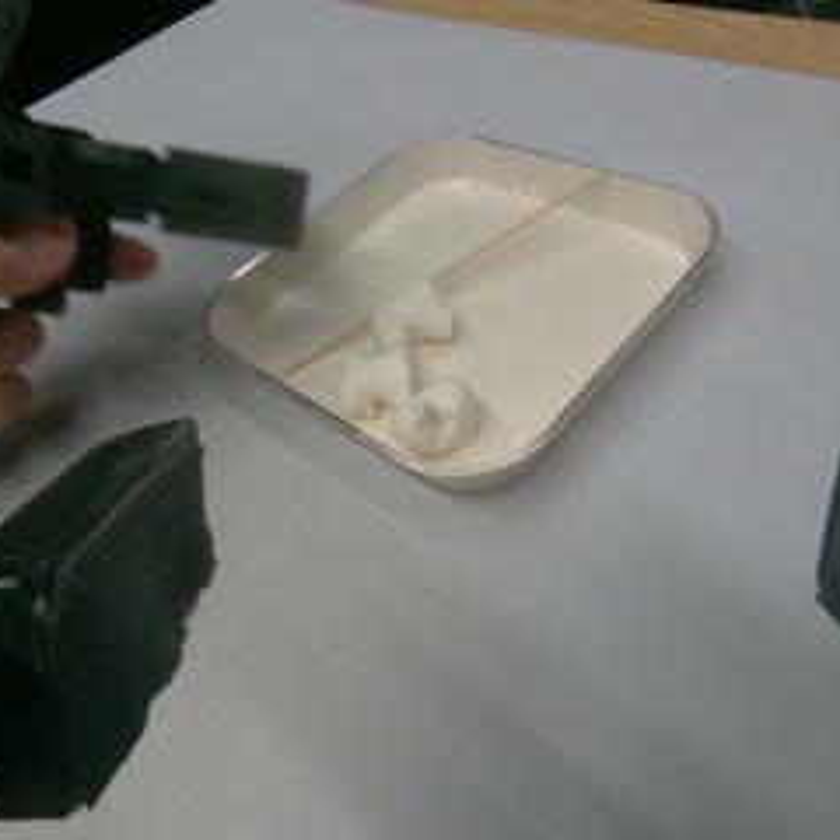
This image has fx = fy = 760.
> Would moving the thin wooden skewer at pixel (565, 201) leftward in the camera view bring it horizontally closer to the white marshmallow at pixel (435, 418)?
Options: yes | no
yes
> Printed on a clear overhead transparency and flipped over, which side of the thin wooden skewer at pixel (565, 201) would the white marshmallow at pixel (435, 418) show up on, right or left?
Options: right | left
right
